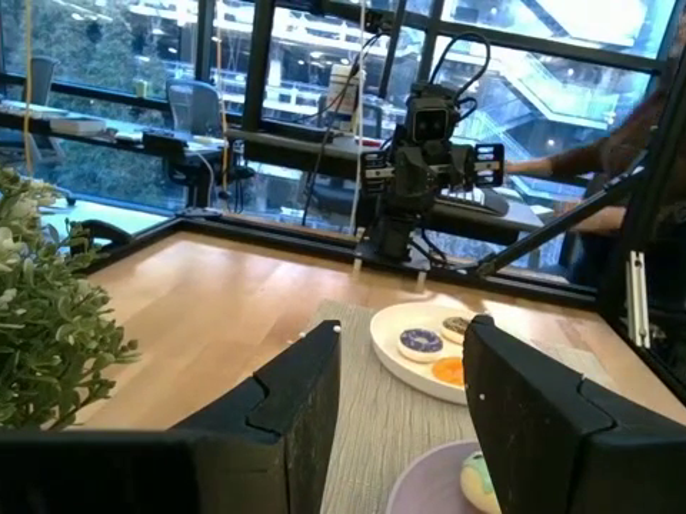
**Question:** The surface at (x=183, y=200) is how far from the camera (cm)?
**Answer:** about 348.9 cm

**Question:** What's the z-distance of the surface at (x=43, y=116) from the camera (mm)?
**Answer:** about 2083 mm

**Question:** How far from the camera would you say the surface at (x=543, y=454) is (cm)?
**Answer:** about 6.7 cm

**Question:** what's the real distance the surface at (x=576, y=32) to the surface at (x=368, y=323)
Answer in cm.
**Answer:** about 356.9 cm

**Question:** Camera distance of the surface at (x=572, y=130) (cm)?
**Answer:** about 337.9 cm

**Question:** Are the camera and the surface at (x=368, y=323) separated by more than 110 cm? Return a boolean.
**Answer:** false

